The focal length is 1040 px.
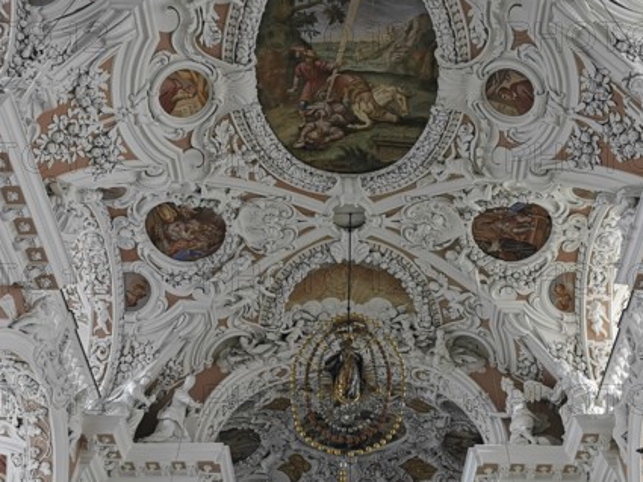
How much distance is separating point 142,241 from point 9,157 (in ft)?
14.9

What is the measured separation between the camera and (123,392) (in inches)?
565

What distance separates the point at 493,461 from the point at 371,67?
18.6ft

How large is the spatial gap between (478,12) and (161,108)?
13.5ft

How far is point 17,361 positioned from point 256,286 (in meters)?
4.59

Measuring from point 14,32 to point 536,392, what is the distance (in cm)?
876

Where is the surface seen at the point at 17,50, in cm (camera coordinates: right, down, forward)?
(-313, -196, 1085)

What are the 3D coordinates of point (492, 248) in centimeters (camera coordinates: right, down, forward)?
(243, 11, 1479)

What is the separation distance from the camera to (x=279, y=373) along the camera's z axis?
53.9 feet

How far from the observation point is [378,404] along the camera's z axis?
1702 centimetres

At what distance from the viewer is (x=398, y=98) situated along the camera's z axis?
13.6m

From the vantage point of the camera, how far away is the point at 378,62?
44.0 feet

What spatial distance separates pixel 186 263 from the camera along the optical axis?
1494 cm

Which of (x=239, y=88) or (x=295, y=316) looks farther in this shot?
(x=295, y=316)

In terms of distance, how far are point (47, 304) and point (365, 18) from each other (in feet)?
17.0

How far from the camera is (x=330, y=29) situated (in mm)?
13172

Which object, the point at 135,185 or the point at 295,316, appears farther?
the point at 295,316

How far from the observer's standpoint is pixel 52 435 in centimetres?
1233

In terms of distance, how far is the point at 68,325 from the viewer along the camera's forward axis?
12421 mm

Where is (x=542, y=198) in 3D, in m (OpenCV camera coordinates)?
(2.94, -0.56, 13.82)
